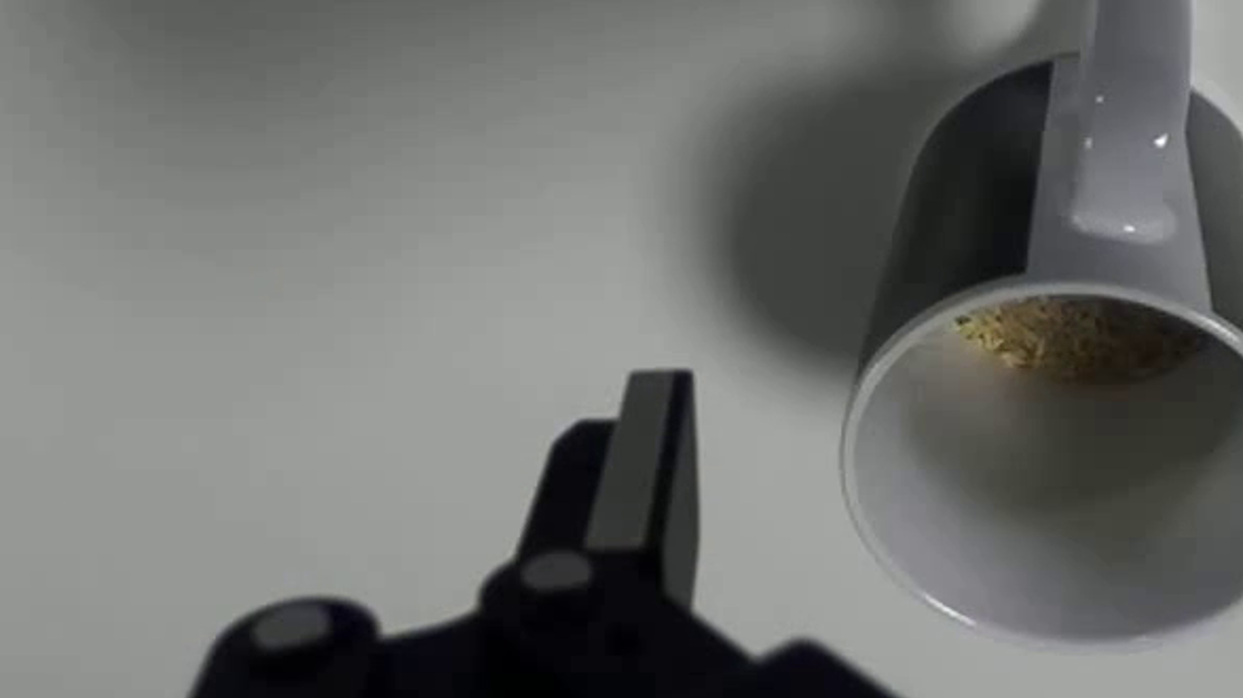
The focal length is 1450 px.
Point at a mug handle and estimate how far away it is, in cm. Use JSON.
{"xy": [1129, 182], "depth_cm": 25.3}
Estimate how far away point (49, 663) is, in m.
0.53
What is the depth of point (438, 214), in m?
0.39
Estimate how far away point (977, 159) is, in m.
0.30
